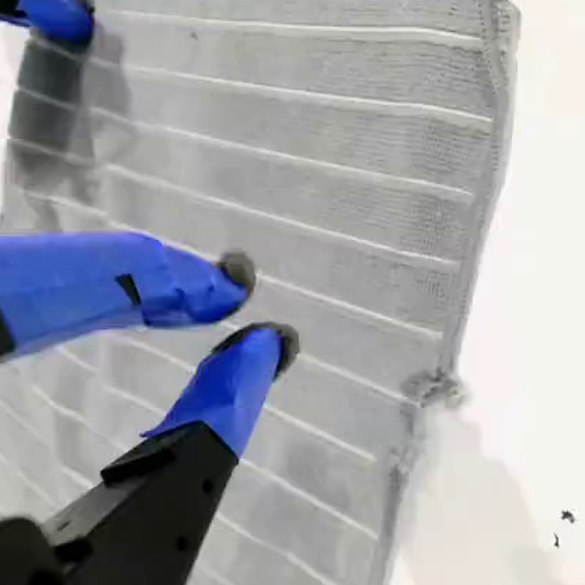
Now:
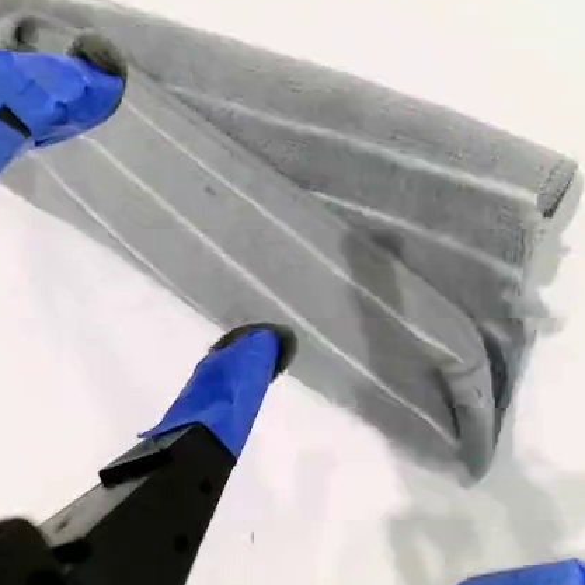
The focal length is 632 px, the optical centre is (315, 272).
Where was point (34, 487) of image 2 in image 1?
out of view
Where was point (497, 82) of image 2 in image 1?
[541, 427]
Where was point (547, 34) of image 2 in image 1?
out of view
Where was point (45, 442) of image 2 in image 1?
out of view
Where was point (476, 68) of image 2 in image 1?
[517, 407]
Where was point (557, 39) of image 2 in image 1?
out of view
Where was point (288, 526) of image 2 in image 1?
out of view
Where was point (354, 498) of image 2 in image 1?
out of view
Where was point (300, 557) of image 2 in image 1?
out of view
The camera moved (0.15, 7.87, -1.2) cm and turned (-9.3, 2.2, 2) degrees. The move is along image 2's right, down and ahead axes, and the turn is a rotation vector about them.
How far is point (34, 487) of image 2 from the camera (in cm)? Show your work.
Same point in image 1: out of view, so can't triangulate
Estimated depth ≈ 36.1 cm
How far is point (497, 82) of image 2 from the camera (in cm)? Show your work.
Same point in image 1: (541, 427)
Lens distortion: small
With the camera's turn undone = (541, 427) rotated by (9.3, -2.2, -2) degrees = (512, 313)
Shift in y = 313 - 82 = 231 px
Pixels from centre = 313 - 272 = 41 px
Depth = (focal length · move down - pixels from centre · move ahead) / shift = (632 · 7.87 - 41 · (-1.2)) / 231 = (4973.84 - (-49.2)) / 231 = 5023.04 / 231 = 21.7 cm
